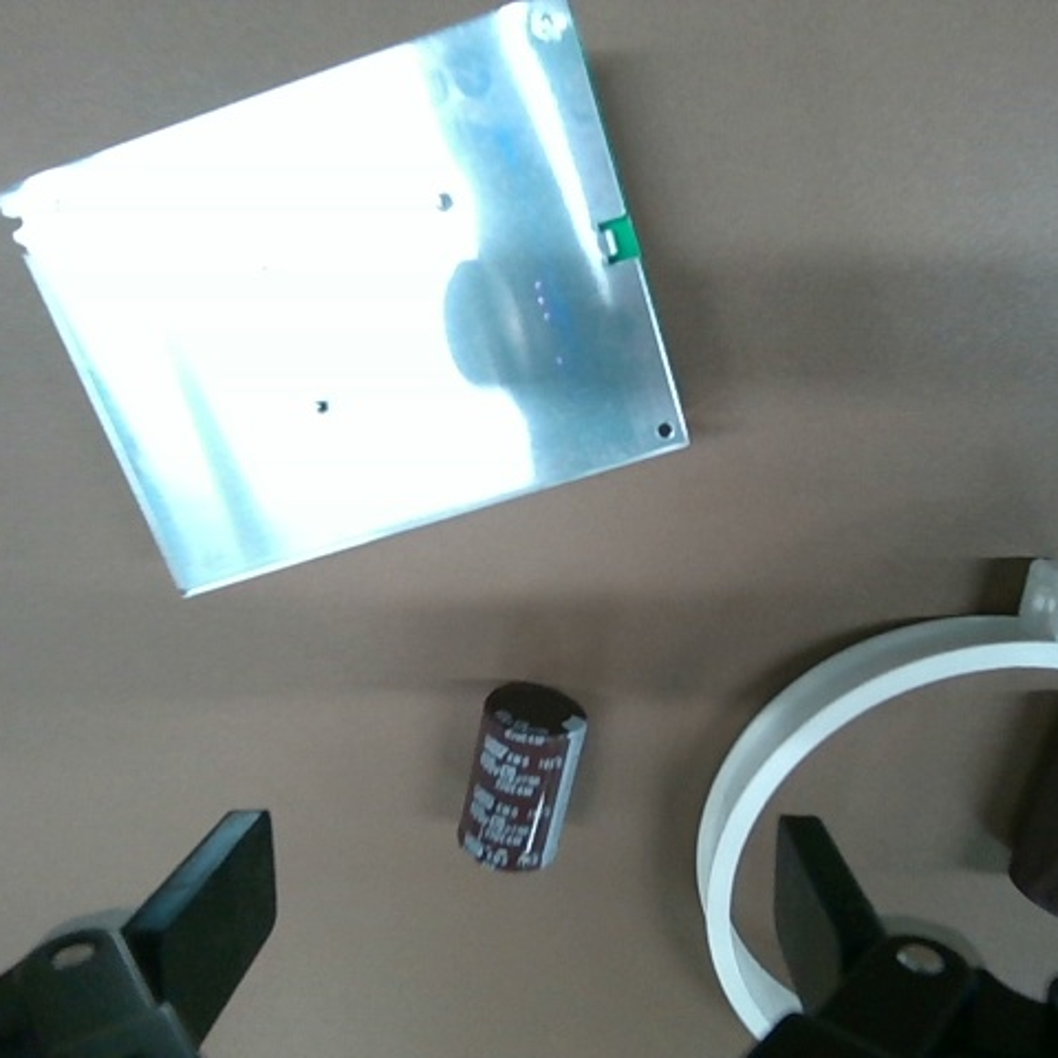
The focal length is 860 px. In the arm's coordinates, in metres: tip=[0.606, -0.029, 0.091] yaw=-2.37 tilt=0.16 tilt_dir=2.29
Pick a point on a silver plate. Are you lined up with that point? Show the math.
Silver plate: pixel (340, 309)
Where the gripper would land: (545, 667)
Error right in the picture ≈ -0.041 m
Error up in the picture ≈ 0.104 m
Picture right, in the arm's axes = (cos(yaw), sin(yaw)) = (cos(-2.37), sin(-2.37)) = (-0.717, -0.697)
Picture up, in the arm's axes = (-sin(yaw), cos(yaw)) = (0.697, -0.717)
Move = error right × picture right + error up × picture up = -0.041 × (-0.717, -0.697) + 0.104 × (0.697, -0.717) = (0.102, -0.046) m
New position = tip + move = (0.606, -0.029) + (0.102, -0.046) = (0.708, -0.075) m
Distance to move = √(0.102² + (-0.046)²) = 0.112 m
Lined up (within 0.02 m)? 0.112 ≥ 0.02, so no
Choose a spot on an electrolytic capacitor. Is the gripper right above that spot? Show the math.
Electrolytic capacitor: pixel (525, 779)
Where the gripper would land: (545, 667)
Error right in the picture ≈ -0.005 m
Error up in the picture ≈ -0.021 m
Picture right, in the arm's axes = (cos(yaw), sin(yaw)) = (cos(-2.37), sin(-2.37)) = (-0.717, -0.697)
Picture up, in the arm's axes = (-sin(yaw), cos(yaw)) = (0.697, -0.717)
Move = error right × picture right + error up × picture up = -0.005 × (-0.717, -0.697) + (-0.021) × (0.697, -0.717) = (-0.011, 0.019) m
New position = tip + move = (0.606, -0.029) + (-0.011, 0.019) = (0.595, -0.010) m
Distance to move = √((-0.011)² + 0.019²) = 0.022 m
Lined up (within 0.02 m)? 0.022 ≥ 0.02, so no
